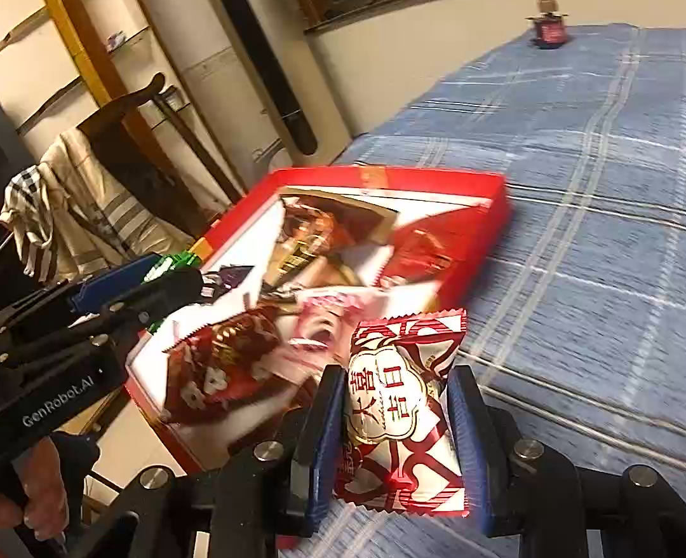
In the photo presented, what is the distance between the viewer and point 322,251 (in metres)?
0.26

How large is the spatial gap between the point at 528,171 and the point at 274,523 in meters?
0.32

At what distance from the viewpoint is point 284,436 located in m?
0.09

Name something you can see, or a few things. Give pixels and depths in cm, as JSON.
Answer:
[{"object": "red-and-white candy packet", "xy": [401, 408], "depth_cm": 10.7}]

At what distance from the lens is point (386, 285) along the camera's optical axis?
250 millimetres

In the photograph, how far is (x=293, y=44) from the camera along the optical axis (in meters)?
1.73

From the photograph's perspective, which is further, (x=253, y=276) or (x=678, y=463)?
(x=253, y=276)

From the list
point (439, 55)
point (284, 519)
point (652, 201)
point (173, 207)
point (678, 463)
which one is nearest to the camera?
point (284, 519)

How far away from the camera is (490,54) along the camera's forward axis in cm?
54.3

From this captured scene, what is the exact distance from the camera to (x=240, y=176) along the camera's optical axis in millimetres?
2162

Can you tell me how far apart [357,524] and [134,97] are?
92.8 cm

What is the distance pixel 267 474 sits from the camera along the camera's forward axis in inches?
3.02

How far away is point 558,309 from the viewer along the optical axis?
195mm

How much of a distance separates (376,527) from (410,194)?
0.25 metres

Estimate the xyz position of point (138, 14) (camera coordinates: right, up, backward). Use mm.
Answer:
(-1080, 1288, -1425)

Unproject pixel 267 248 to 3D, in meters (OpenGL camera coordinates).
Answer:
(-0.070, 0.028, -0.359)

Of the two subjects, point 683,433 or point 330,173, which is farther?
point 330,173

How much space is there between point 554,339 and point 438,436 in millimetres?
120
